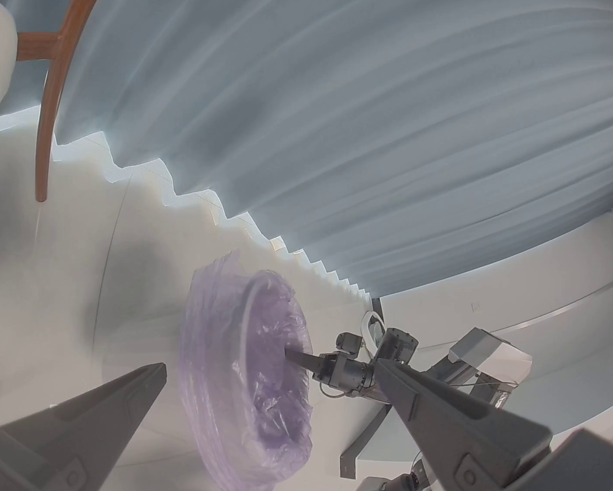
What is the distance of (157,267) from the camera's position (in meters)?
0.518

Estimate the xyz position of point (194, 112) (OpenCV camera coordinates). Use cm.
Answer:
(-25.9, -33.0, 45.7)

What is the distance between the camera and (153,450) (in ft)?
1.034

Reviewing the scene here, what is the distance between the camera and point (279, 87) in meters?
0.420

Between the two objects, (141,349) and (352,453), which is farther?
(352,453)

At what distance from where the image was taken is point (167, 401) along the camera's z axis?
0.401 m

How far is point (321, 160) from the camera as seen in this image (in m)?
0.616

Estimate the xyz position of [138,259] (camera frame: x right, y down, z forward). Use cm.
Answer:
(-42.3, 3.2, 47.2)

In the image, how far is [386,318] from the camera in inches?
83.41

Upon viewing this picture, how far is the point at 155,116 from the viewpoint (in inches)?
14.85

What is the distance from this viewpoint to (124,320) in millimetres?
388

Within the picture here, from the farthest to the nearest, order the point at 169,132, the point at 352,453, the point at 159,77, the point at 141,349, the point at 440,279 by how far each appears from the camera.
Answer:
the point at 440,279 > the point at 352,453 > the point at 169,132 > the point at 141,349 > the point at 159,77

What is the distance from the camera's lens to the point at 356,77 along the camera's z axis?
0.386 meters

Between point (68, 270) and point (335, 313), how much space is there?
1.358 meters

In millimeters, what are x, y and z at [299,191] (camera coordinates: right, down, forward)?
(-21, -191, 800)

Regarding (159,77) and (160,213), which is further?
(160,213)

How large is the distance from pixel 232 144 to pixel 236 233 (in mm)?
417

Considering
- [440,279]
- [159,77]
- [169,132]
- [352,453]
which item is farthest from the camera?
[440,279]

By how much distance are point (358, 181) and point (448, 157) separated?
0.302m

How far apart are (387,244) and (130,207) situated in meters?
1.119

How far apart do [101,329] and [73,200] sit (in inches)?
12.27

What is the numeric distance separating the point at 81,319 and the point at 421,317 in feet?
7.489

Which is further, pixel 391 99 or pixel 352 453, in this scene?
pixel 352 453
